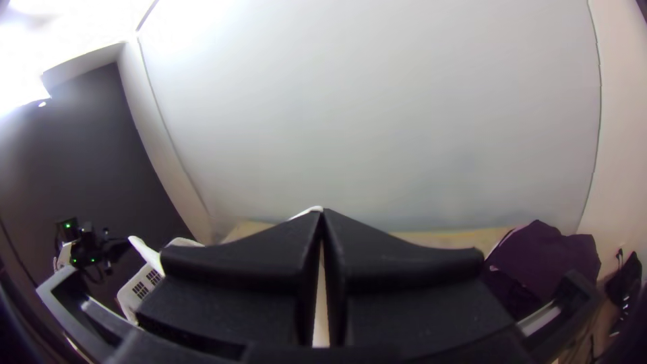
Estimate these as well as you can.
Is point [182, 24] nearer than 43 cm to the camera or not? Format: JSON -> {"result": false}
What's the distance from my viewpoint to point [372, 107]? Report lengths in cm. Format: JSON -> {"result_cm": 61.4}
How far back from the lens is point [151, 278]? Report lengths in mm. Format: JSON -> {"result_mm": 850}
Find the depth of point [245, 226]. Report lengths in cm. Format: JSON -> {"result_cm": 100.1}
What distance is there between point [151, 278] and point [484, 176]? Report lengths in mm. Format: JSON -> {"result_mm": 1538}
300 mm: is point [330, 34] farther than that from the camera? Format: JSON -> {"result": true}
